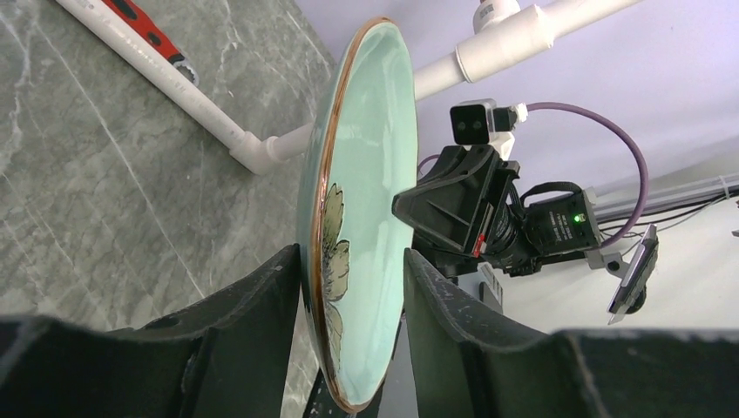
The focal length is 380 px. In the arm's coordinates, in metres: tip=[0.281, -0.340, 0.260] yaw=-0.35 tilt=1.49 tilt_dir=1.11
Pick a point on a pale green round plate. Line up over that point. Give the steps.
Pale green round plate: pixel (355, 239)
Going straight down, the gripper lands at: (102, 336)
Gap right in the picture ≈ 0.043 m
Gap up in the picture ≈ 0.036 m
Picture right, in the arm's axes = (cos(yaw), sin(yaw)) = (cos(-0.35), sin(-0.35)) = (0.939, -0.343)
Picture up, in the arm's axes = (-sin(yaw), cos(yaw)) = (0.343, 0.939)
Move = gap right × picture right + gap up × picture up = 0.043 × (0.939, -0.343) + 0.036 × (0.343, 0.939) = (0.053, 0.019) m
Goal = tip + move = (0.281, -0.340) + (0.053, 0.019) = (0.334, -0.321) m
Distance to move = √(0.053² + 0.019²) = 0.056 m
Already lined up (within 0.02 m)? 0.056 ≥ 0.02, so no
